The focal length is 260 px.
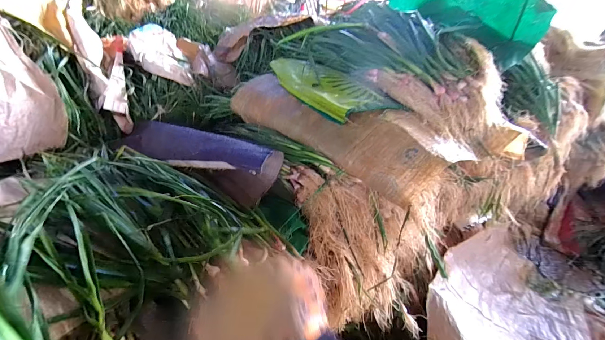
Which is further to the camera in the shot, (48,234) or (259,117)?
(259,117)

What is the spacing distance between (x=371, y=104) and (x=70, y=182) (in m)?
0.626

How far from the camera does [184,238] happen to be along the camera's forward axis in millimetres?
475

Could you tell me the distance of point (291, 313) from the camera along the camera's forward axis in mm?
277

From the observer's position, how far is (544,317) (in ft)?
2.914

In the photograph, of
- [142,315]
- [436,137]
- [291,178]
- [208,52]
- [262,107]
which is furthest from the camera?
[208,52]

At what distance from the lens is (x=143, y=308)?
418 mm

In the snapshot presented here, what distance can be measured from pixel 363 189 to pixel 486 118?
11.54 inches

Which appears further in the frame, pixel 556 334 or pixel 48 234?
pixel 556 334

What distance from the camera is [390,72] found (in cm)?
60.4

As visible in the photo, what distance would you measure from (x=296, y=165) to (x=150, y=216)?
0.316 metres

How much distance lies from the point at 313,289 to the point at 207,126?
0.705m

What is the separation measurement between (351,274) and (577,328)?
981mm

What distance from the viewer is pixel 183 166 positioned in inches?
23.04

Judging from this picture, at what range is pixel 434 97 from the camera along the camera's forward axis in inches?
21.98

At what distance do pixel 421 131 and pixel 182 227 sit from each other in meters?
0.490

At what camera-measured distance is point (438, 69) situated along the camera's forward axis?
0.576 metres

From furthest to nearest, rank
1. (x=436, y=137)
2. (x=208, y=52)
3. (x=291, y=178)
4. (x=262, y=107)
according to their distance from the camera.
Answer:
(x=208, y=52) > (x=262, y=107) > (x=291, y=178) > (x=436, y=137)

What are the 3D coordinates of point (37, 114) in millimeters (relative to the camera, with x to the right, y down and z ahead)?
(-724, -152, 703)

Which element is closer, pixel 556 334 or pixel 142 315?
pixel 142 315

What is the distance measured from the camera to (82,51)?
84.2cm

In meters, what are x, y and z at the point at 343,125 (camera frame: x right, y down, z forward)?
(0.083, -0.091, 0.529)

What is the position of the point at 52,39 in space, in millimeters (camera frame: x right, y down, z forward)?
(-775, -406, 801)
